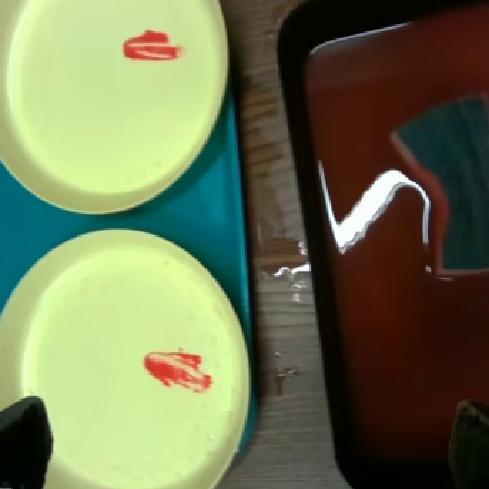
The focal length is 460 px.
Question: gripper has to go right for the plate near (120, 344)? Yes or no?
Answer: no

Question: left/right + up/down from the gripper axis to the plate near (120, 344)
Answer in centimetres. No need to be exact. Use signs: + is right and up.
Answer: -9, -11

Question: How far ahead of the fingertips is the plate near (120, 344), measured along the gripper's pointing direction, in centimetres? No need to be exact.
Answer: 18

